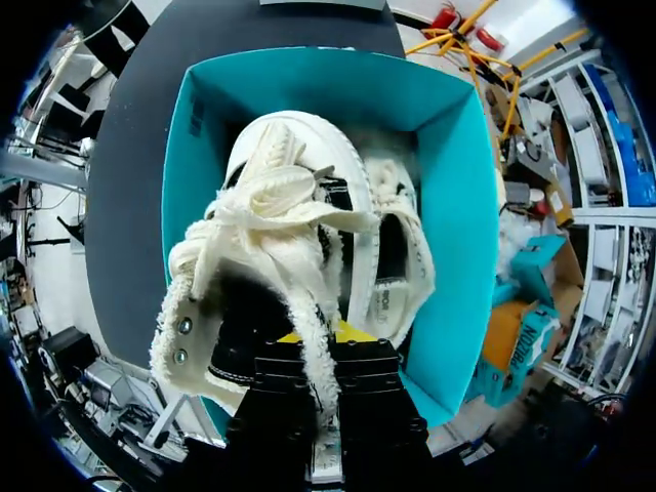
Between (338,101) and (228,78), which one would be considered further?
(338,101)

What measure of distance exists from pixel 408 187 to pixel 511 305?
50.30 inches

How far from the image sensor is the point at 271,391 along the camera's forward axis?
6.4 centimetres

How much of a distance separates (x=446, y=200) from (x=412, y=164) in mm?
84

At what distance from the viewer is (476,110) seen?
155 millimetres

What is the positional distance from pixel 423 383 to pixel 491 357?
1.067 m

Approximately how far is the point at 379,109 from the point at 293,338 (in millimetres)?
259

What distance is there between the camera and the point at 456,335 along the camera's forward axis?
0.202 metres

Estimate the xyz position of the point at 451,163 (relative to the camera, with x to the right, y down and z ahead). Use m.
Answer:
(0.140, -0.092, 0.209)

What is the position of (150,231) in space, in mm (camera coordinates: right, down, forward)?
(-290, -20, 259)

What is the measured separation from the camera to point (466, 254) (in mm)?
196

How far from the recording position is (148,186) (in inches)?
9.95

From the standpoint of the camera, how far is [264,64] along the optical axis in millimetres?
135

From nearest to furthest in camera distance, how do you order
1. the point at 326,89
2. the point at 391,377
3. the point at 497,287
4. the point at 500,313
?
the point at 391,377 < the point at 326,89 < the point at 500,313 < the point at 497,287

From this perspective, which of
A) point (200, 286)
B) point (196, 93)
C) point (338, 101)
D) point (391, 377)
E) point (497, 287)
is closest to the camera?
point (391, 377)

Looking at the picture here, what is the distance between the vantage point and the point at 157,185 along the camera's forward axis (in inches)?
10.07

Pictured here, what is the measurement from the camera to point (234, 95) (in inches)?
6.83

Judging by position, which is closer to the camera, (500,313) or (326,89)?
(326,89)

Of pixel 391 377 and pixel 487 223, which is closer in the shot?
pixel 391 377

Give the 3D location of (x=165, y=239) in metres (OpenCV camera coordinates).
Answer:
(-0.120, -0.003, 0.124)

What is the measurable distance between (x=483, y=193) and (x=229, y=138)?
298 mm

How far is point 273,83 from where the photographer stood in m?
0.166

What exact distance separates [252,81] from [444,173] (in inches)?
9.19
